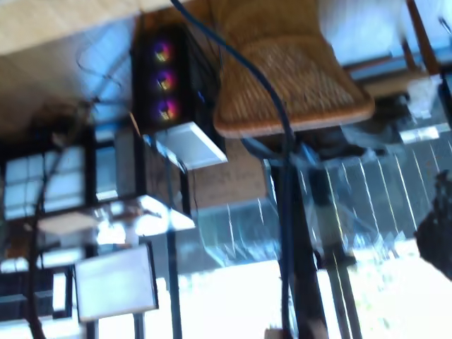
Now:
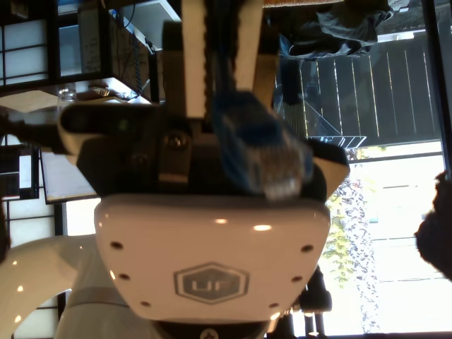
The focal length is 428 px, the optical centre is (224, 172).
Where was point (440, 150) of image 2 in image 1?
out of view
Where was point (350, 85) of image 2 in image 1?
[381, 185]
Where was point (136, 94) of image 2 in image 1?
[169, 209]
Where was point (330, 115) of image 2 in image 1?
[363, 212]
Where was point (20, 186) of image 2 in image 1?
[54, 306]
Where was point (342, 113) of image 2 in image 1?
[375, 209]
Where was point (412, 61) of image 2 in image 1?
[440, 156]
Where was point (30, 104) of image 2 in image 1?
[66, 226]
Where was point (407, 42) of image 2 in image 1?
[432, 140]
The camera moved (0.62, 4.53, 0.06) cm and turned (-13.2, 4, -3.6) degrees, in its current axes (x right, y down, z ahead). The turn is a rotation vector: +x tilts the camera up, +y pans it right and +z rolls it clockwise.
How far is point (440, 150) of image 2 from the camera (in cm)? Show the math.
In image 1: out of view, so can't triangulate
Estimated depth ~ 252.2 cm
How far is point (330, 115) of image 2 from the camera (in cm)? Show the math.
In image 1: (363, 212)
Lens distortion: small
Corrected for the turn = (363, 212) rotated by (13.2, -4, 3.6) degrees = (331, 121)
Shift in y = 121 - 115 = 6 px, too small to triangulate
Estimated depth ~ 258.3 cm
